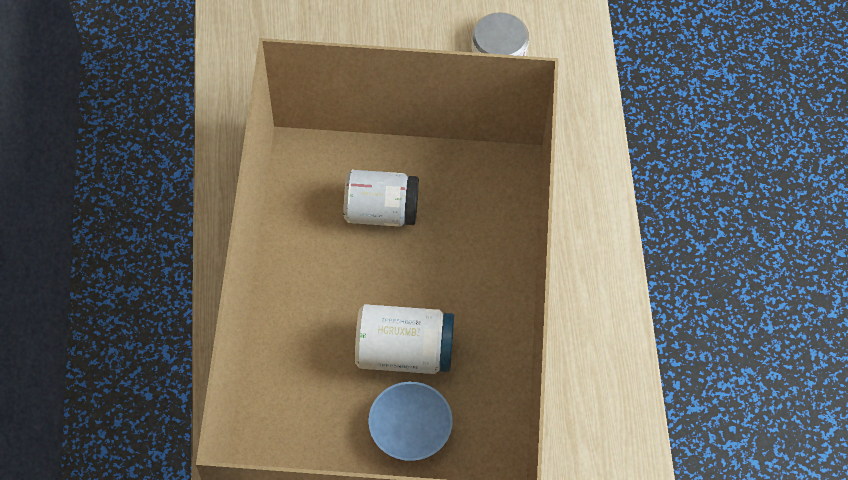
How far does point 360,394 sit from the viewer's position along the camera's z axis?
6.888ft

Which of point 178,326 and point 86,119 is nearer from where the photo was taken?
point 178,326

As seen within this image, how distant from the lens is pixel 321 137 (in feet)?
7.492

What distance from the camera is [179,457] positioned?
2.886 metres

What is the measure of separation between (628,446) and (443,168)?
1.589 ft

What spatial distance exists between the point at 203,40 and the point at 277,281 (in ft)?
1.389

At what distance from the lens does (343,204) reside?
223.3 centimetres

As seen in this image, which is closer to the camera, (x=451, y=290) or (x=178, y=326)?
(x=451, y=290)

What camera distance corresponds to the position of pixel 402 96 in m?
2.194

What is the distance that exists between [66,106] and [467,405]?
4.433ft

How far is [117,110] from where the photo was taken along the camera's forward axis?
3.230 m

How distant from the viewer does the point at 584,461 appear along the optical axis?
2062mm

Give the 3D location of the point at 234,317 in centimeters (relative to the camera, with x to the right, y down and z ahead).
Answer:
(-24.4, 10.0, 202.3)

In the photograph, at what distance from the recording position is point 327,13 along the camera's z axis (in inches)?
94.05

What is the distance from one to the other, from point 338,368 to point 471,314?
0.648ft

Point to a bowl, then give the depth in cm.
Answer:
(410, 421), 207.8 cm

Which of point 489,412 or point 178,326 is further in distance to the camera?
point 178,326

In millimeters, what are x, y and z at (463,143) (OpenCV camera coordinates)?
(57, -140, 2282)
